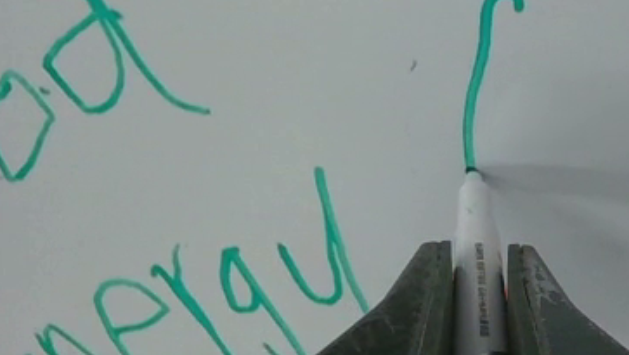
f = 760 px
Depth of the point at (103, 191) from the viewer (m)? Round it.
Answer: ~0.23 m
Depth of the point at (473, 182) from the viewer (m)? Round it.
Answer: ~0.18 m
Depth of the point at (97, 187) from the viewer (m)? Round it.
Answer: ~0.23 m
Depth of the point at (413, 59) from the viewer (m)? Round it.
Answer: ~0.18 m
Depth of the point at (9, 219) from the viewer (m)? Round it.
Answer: ~0.25 m
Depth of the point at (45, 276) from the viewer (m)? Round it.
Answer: ~0.26 m
